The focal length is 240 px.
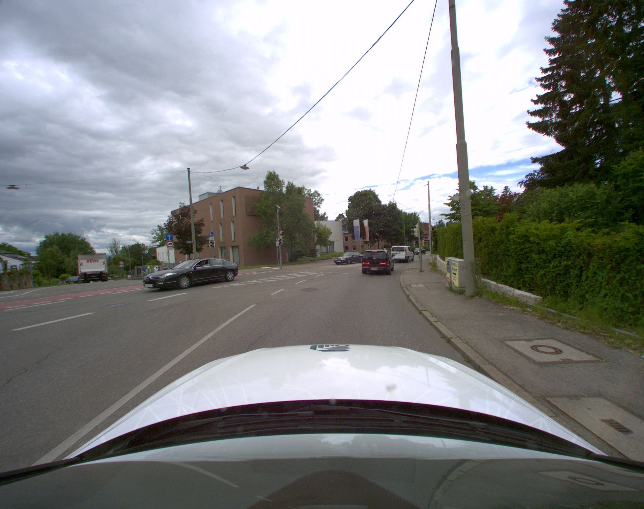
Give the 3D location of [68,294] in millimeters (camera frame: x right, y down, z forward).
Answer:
(-13331, 2101, 12473)

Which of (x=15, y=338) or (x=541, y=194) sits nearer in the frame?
(x=15, y=338)

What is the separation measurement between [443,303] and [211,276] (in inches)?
451

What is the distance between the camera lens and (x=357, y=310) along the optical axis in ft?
21.3

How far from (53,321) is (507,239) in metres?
12.7

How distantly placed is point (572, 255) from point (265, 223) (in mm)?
27824

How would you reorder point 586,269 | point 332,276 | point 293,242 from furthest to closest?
point 293,242
point 332,276
point 586,269

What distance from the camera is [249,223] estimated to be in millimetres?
31214

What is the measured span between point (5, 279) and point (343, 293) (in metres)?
47.8

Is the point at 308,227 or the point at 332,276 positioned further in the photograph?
the point at 308,227

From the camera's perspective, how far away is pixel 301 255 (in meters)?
36.1

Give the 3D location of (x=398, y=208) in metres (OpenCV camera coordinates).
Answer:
(16.05, -9.79, 53.79)

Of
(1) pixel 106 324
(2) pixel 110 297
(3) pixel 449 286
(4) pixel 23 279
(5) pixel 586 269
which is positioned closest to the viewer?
(5) pixel 586 269

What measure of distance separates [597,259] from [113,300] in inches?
573

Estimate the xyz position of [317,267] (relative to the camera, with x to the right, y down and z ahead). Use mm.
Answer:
(-909, 1416, 23999)

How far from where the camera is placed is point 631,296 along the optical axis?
3.94 metres

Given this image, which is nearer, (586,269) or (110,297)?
(586,269)

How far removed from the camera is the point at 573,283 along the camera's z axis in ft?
16.6

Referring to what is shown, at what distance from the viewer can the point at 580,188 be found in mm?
15183

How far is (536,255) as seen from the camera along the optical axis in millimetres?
5898

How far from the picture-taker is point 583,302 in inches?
187

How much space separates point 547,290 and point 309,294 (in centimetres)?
676

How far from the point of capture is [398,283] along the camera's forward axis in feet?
38.6
